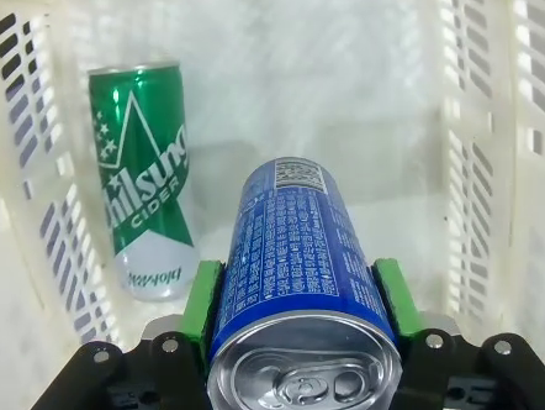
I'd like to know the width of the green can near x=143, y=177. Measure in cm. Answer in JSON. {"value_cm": 4.7}
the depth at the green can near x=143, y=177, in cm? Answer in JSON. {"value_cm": 22.5}
